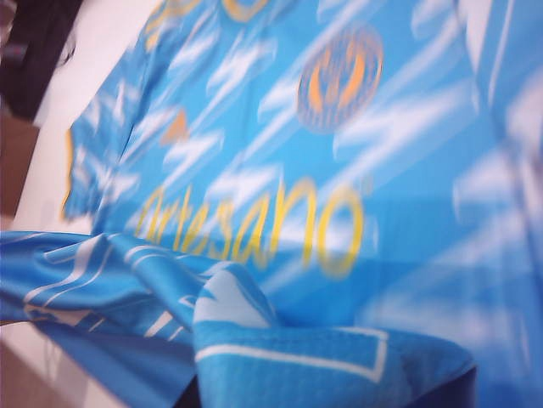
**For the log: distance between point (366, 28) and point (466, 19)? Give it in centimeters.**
7.1 centimeters

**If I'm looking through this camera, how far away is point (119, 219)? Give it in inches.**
17.9 inches

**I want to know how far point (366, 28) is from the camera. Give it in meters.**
0.284 meters

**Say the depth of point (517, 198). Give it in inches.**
7.7 inches

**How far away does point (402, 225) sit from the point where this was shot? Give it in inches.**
9.1 inches

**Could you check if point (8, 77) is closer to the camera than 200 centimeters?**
yes

